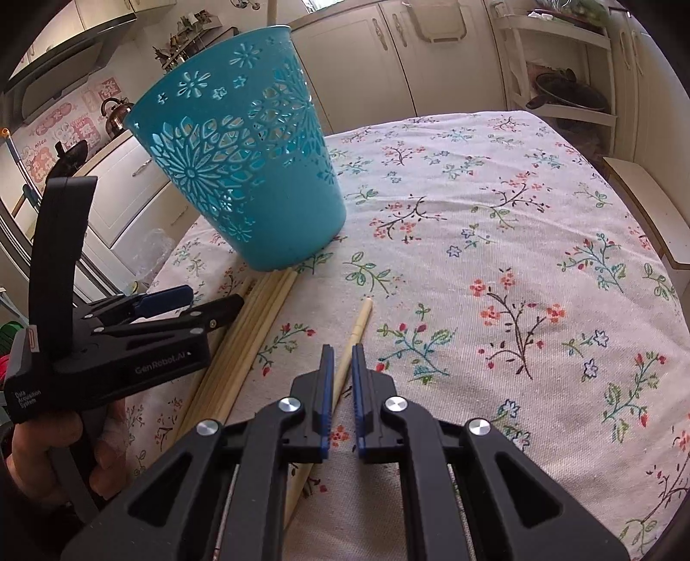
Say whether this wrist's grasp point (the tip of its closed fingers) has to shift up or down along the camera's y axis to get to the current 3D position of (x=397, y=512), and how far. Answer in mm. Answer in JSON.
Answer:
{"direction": "down", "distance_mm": 52}

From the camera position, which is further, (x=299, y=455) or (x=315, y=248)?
(x=315, y=248)

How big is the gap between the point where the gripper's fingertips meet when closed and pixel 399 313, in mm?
38

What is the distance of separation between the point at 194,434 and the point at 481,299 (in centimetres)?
13.8

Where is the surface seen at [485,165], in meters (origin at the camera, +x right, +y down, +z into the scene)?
(0.126, -0.111, 0.196)

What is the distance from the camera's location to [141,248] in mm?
784

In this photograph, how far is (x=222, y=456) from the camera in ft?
0.204

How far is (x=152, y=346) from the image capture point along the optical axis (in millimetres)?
93

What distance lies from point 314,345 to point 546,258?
14.5cm

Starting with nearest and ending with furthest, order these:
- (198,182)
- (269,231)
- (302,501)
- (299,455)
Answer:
(299,455) < (302,501) < (198,182) < (269,231)

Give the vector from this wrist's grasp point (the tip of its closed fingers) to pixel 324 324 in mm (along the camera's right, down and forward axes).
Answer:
(-13, -16, 23)

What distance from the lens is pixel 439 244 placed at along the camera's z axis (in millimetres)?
161

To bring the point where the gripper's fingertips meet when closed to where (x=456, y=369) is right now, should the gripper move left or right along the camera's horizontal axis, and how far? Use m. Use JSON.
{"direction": "right", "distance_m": 0.048}

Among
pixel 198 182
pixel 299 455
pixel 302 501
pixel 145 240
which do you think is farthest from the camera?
pixel 145 240

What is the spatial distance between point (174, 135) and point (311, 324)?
0.137 metres

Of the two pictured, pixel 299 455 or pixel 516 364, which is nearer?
pixel 299 455

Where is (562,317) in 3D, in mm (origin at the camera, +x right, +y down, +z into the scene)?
(106, 14, 98)

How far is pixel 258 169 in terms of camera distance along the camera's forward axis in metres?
0.136

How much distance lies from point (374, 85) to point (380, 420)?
3.571ft

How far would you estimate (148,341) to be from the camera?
0.320 ft

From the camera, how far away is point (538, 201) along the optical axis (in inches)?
5.89

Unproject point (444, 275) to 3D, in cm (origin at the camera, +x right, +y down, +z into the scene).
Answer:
(5.7, -0.7, 14.4)

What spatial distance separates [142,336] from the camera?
0.319 feet

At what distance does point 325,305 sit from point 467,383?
93mm

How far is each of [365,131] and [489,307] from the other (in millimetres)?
318

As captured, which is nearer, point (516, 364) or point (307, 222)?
point (516, 364)

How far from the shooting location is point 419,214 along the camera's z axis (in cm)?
18.4
